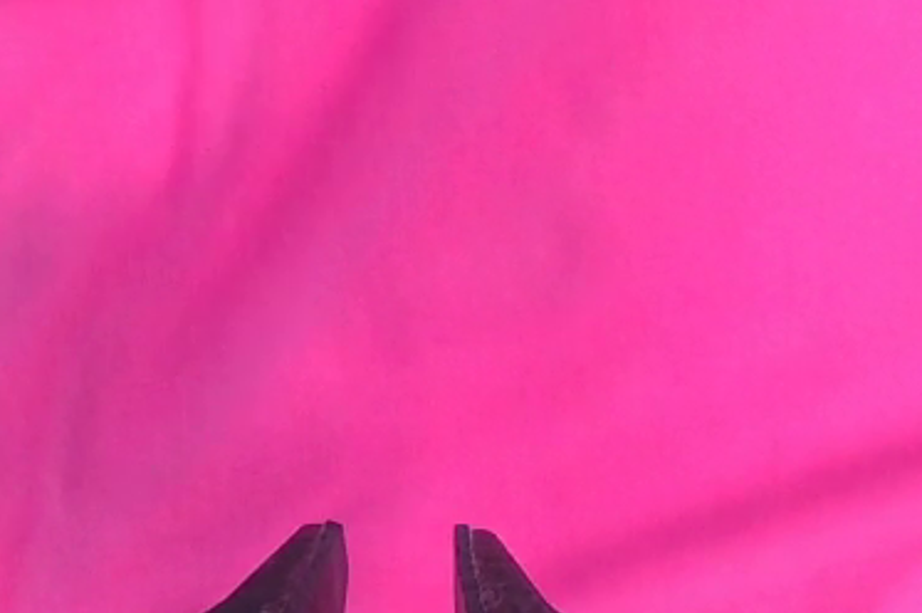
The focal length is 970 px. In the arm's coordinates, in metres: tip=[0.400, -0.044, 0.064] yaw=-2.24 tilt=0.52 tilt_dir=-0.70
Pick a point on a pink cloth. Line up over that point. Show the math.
Pink cloth: pixel (705, 213)
Going straight down, the gripper lands at: (401, 436)
Offset right in the picture ~ 0.057 m
Offset up in the picture ~ 0.042 m
Picture right, in the arm's axes = (cos(yaw), sin(yaw)) = (cos(-2.24), sin(-2.24)) = (-0.620, -0.784)
Picture up, in the arm's axes = (-sin(yaw), cos(yaw)) = (0.784, -0.620)
Move = offset right * picture right + offset up * picture up = 0.057 * (-0.620, -0.784) + 0.042 * (0.784, -0.620) = (-0.002, -0.071) m
Goal = tip + move = (0.400, -0.044) + (-0.002, -0.071) = (0.398, -0.115) m
Length of the move = sqrt((-0.002)**2 + (-0.071)**2) = 0.071 m
Lined up before moving (within 0.02 m)? 0.071 >= 0.02, so no
